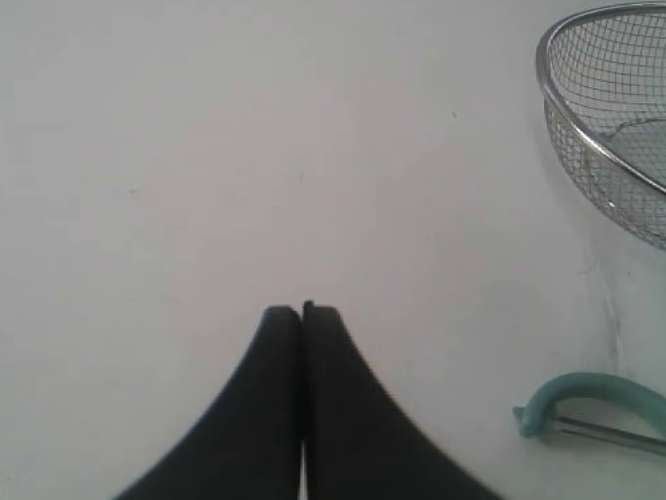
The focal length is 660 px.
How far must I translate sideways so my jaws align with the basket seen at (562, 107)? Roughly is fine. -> right 14 cm
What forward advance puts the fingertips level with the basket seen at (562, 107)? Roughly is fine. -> 23 cm
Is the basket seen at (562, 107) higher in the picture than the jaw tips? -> yes
